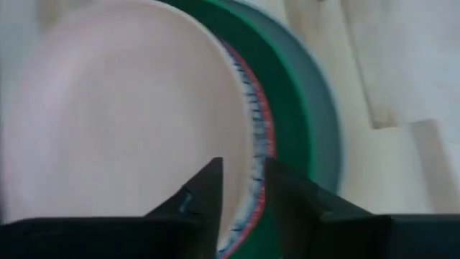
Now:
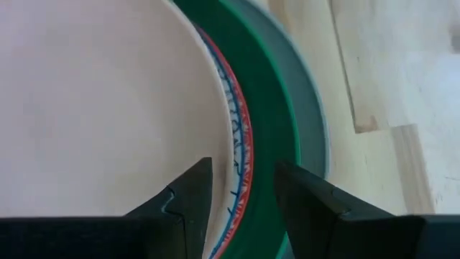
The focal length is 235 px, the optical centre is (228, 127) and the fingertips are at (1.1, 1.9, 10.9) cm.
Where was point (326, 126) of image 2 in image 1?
[342, 124]
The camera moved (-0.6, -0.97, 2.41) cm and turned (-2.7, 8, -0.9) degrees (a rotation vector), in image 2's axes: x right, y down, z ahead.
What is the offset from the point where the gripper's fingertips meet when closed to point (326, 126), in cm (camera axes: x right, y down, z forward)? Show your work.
Match in image 1: (342, 124)
Lens distortion: small
With the camera's turn undone = (342, 124) rotated by (2.7, -8, 0.9) degrees = (304, 115)
Shift in x = 304 - 326 = -22 px
Pixels from centre = 304 - 228 = 76 px
Depth = (focal length * move right - pixels from centre * move ahead) / shift = (235 * (-0.6) - 76 * 2.41) / (-22) = (-141 - 183.16) / (-22) = -324.16 / (-22) = 14.7 cm
Right of the camera = (x - centre x) * depth / focal length = (326 - 228) * 14.7 / 235 = 6.1 cm
Down from the camera = (y - centre y) * depth / focal length = (126 - 127) * 14.7 / 235 = -0.1 cm
Offset = (right, down, depth) - fingertips = (6.1, -0.1, 14.7) - (1.1, 1.9, 10.9) = (5.0, -2.0, 3.8) cm
Between the fingers? no
